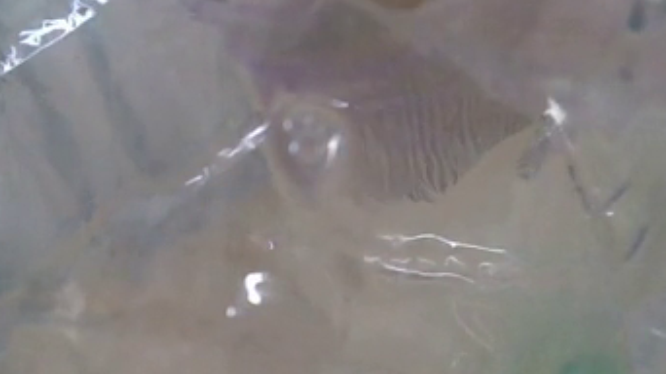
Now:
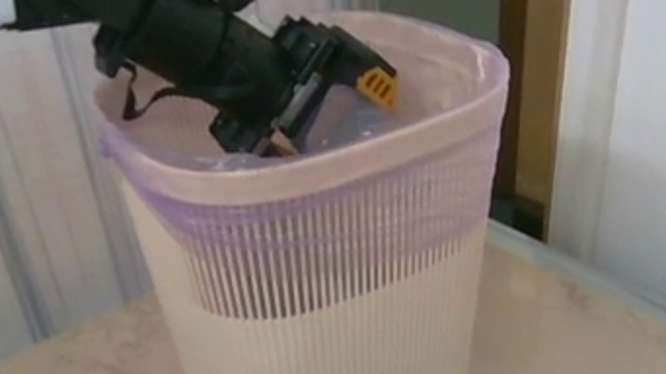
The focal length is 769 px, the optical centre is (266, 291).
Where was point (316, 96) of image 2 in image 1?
moved
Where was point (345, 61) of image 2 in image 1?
moved
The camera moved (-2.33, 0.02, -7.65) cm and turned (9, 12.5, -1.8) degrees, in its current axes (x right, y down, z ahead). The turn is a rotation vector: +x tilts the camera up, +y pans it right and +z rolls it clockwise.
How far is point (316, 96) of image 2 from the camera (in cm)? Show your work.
In image 1: it moved, so can't triangulate
Estimated depth ≈ 48.8 cm
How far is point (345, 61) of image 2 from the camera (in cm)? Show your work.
In image 1: it moved, so can't triangulate
Estimated depth ≈ 48.9 cm
